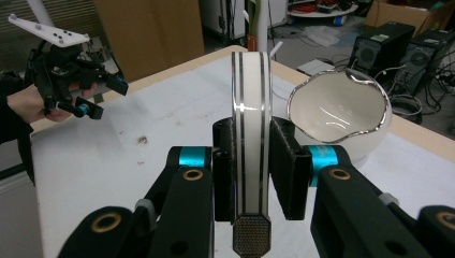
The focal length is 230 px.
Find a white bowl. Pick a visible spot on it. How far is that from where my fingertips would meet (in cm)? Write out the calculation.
Where the fingertips would meet: at (245, 142), depth ~ 11.2 cm
White bowl: at (338, 104), depth ~ 36.7 cm
Ahead = object depth - fingertip depth = 36.7 - 11.2 = 25.5 cm
Right of the fingertips ~ 16.6 cm
Down from the fingertips ~ -4.4 cm
Distance = sqrt(ahead**2 + right**2 + down**2) = sqrt(25.5**2 + 16.6**2 + (-4.4)**2) = 30.7 cm
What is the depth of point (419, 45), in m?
1.312
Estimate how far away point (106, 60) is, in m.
2.008
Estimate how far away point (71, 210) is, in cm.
32.3
